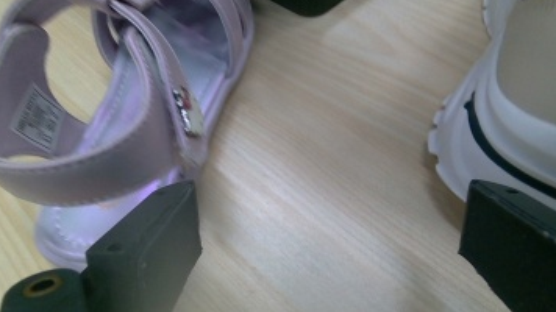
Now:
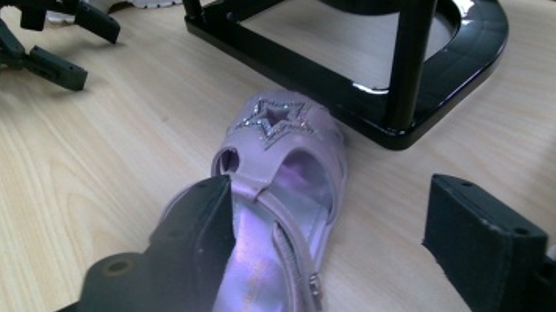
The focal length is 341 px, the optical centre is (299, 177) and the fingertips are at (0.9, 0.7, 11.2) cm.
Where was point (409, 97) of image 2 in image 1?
out of view
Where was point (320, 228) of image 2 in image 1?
[218, 81]
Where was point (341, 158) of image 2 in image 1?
[244, 14]
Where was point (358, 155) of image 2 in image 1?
[269, 21]
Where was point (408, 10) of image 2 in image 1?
out of view
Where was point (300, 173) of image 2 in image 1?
[201, 33]
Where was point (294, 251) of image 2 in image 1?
[155, 58]
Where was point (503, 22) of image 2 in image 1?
out of view
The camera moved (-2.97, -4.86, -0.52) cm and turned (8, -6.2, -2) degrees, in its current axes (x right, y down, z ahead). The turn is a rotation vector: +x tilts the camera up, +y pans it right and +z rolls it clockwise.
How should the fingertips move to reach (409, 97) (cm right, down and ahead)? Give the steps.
In image 1: out of view, so can't triangulate
Depth ~ 19.2 cm
Right of the camera = (x - centre x) * depth / focal length = (409 - 299) * 19.2 / 341 = 6.2 cm
Down from the camera = (y - centre y) * depth / focal length = (97 - 177) * 19.2 / 341 = -4.5 cm
From the fingertips = (right, down, depth) - fingertips = (6.2, -4.5, 19.2) - (0.9, 0.7, 11.2) = (5.3, -5.2, 8.0) cm
Would closing now pinch that exact spot? no
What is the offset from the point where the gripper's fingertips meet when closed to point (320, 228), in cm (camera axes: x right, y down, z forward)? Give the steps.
In image 1: (218, 81)
Lens distortion: small
Corrected for the turn = (218, 81) rotated by (-8, 6.2, 2) degrees = (260, 130)
Shift in y = 130 - 228 = -98 px
Pixels from centre = 130 - 177 = -47 px
Depth = (focal length * move down - pixels from centre * move ahead) / shift = (341 * (-4.86) - (-47) * (-0.52)) / (-98) = (-1657.26 - 24.44) / (-98) = -1681.7 / (-98) = 17.2 cm
Right of the camera = (x - centre x) * depth / focal length = (320 - 299) * 17.2 / 341 = 1.1 cm
Down from the camera = (y - centre y) * depth / focal length = (228 - 177) * 17.2 / 341 = 2.6 cm
From the fingertips = (right, down, depth) - fingertips = (1.1, 2.6, 17.2) - (0.9, 0.7, 11.2) = (0.2, 1.9, 6.0) cm
Would closing now pinch that exact spot? no
